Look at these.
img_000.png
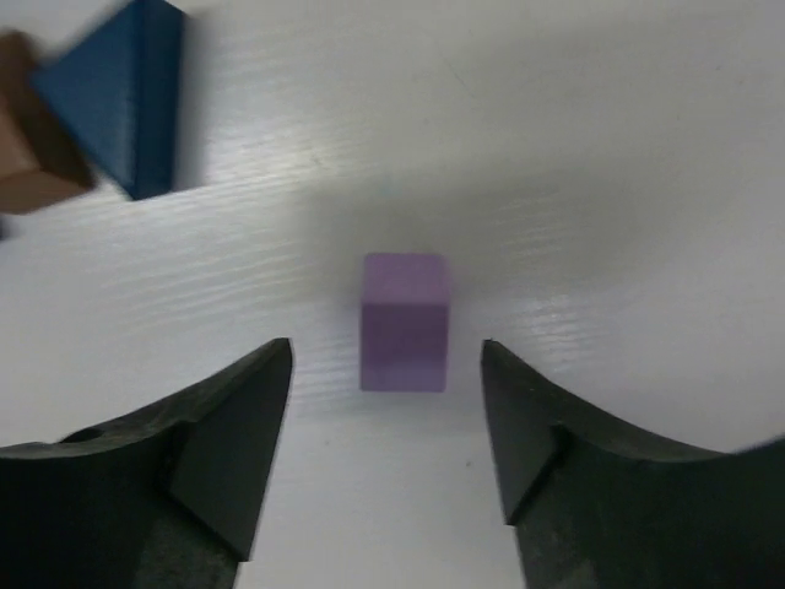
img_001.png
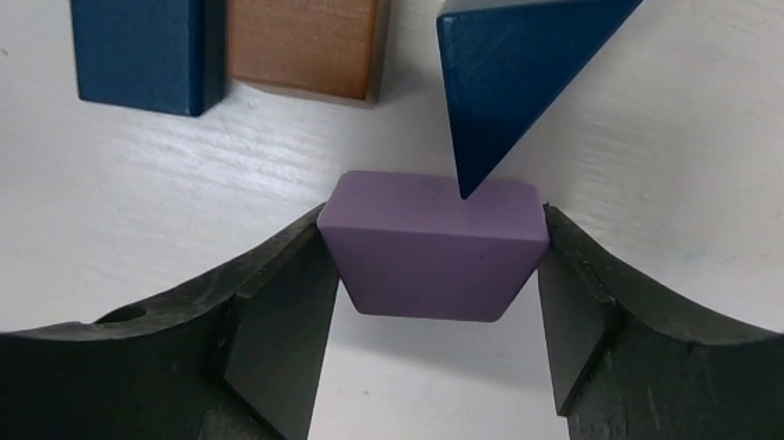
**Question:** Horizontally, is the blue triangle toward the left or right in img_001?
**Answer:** Right

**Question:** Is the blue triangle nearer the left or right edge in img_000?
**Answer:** Left

